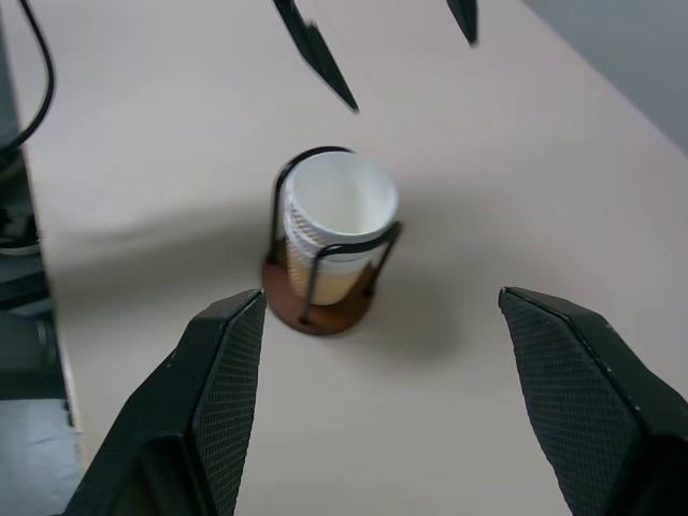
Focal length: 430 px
Find the depth of the top cup at pixel (339,210). No need to be exact. Say it as you would aloud. Two hundred ninety millimetres.
What's the camera-distance offset of the surface at (24,458) beyond the surface at (242,425)? No need to be exact. Say it as you would aloud. Eight hundred eighty-six millimetres.
Using depth, how far is the top cup at pixel (339,210) from the surface at (242,425)? No need to be exact. Say it as you would aloud. Two hundred twenty-one millimetres.
Depth comparison between the surface at (630,350) and the surface at (333,359): which is farther? The surface at (333,359).
What depth does the camera see the surface at (263,275) at? No need to be exact. Say it as you would aloud. Three hundred eighty-eight millimetres.
depth of the surface at (87,335)
No need to be exact. Say it as you would aloud. Three hundred forty-five millimetres.
Estimate the distance between the camera and the surface at (62,285). No need to be exact. Say it as you would aloud. Three hundred sixty-two millimetres.
